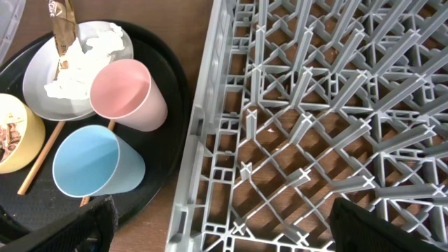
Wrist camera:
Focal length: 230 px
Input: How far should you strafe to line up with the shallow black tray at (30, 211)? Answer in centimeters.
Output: left by 27.1
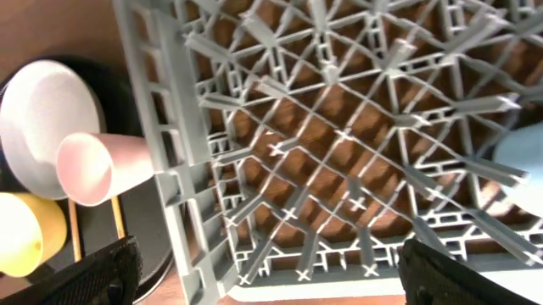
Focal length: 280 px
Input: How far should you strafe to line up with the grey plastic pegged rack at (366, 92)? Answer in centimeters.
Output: right by 9.8
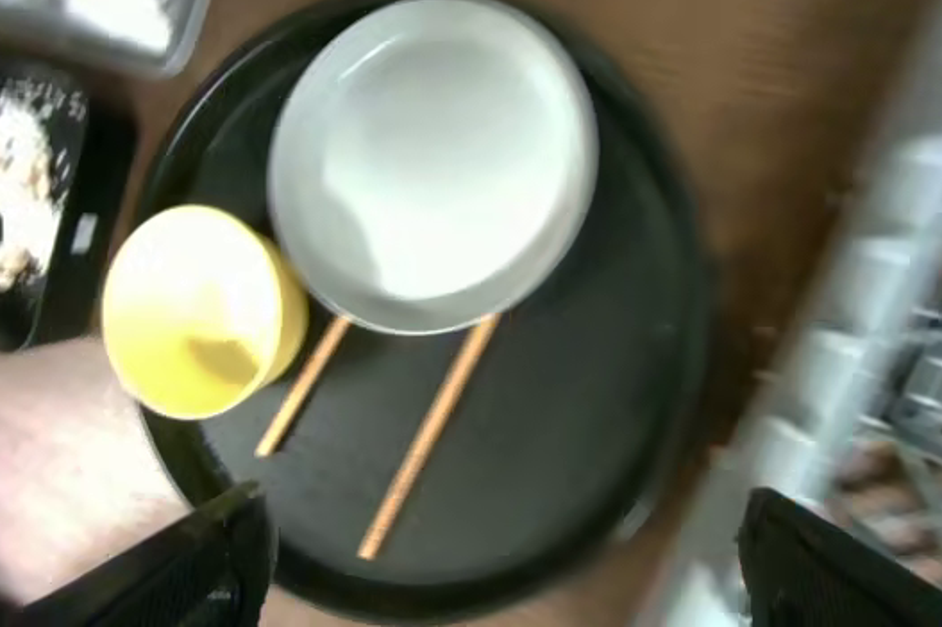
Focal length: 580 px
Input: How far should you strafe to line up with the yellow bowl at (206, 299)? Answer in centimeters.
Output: left by 19.4
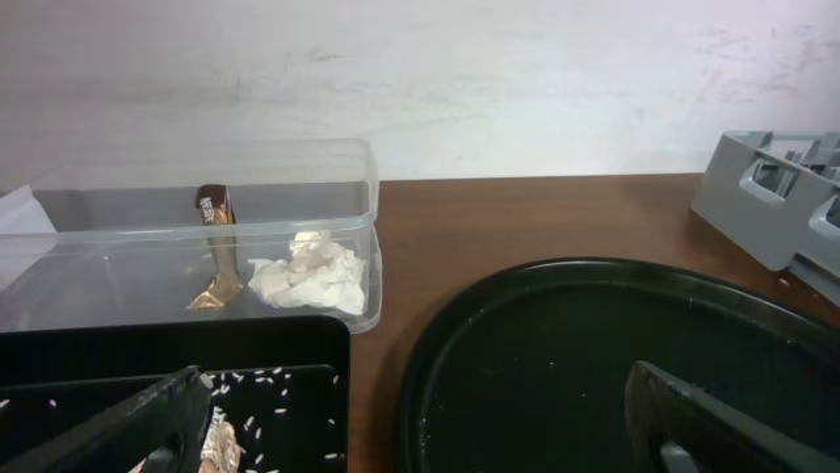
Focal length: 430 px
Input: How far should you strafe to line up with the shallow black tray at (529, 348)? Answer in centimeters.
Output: right by 8.7
